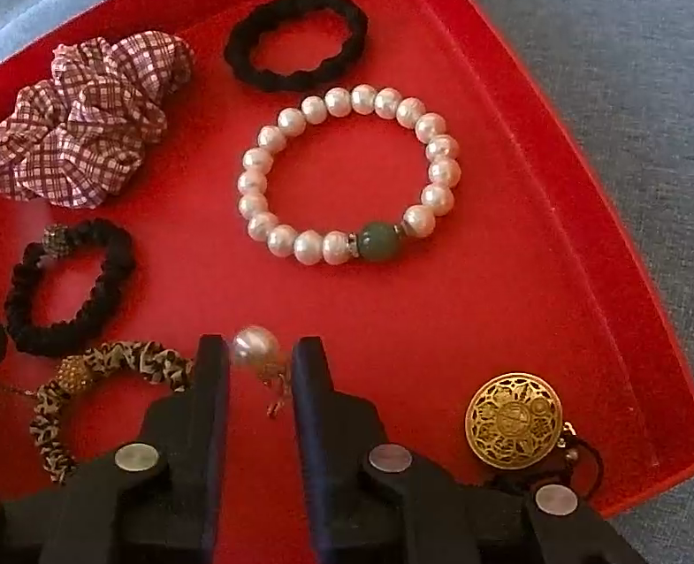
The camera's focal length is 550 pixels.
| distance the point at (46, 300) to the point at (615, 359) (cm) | 19.1 |
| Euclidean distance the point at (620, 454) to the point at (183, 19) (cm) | 23.8 |
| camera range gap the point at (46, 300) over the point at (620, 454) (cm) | 6.1 |
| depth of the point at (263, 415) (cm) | 15.0 |
